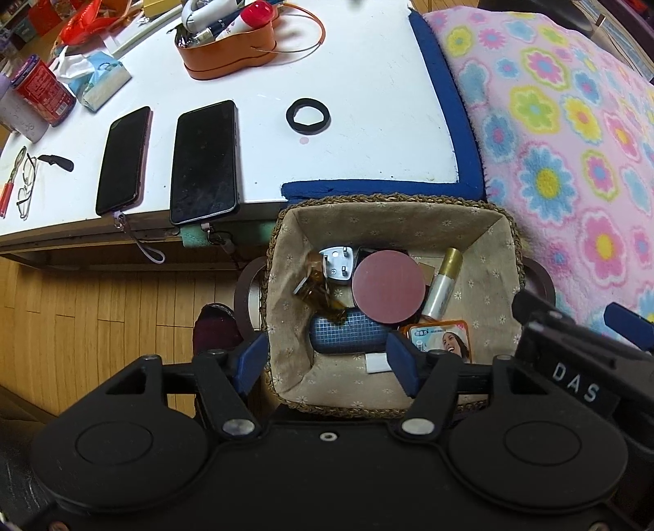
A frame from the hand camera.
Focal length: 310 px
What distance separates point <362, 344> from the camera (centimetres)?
29.9 cm
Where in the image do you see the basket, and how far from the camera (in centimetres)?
<496, 261>, 27.0 cm
